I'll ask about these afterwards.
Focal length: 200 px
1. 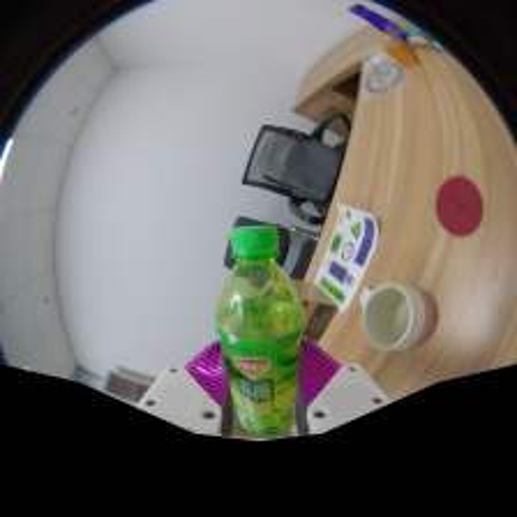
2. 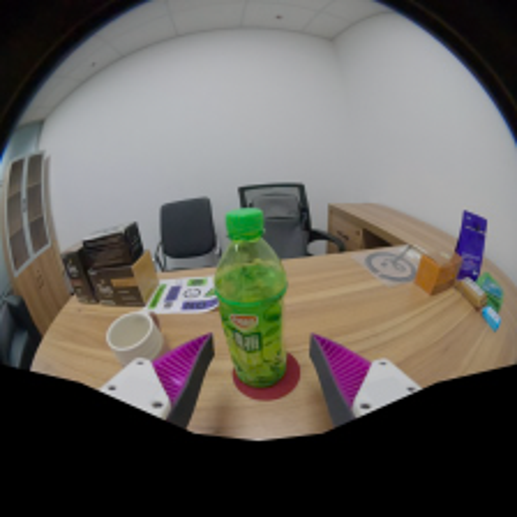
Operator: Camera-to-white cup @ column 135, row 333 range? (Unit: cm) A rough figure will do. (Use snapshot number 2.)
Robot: 24 centimetres
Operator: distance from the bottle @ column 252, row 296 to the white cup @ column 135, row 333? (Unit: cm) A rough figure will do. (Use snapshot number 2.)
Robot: 21 centimetres
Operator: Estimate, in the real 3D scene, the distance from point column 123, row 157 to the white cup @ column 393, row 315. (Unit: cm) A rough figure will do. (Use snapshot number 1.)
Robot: 182 centimetres
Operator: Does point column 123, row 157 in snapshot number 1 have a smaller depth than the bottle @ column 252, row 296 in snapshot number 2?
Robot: No
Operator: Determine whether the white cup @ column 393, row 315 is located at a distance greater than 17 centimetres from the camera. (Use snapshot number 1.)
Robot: Yes
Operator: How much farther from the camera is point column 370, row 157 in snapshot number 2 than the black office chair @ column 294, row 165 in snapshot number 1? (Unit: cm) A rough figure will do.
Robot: 30 centimetres
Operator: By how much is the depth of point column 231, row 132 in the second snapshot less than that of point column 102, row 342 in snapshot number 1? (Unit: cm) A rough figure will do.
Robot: 25 centimetres
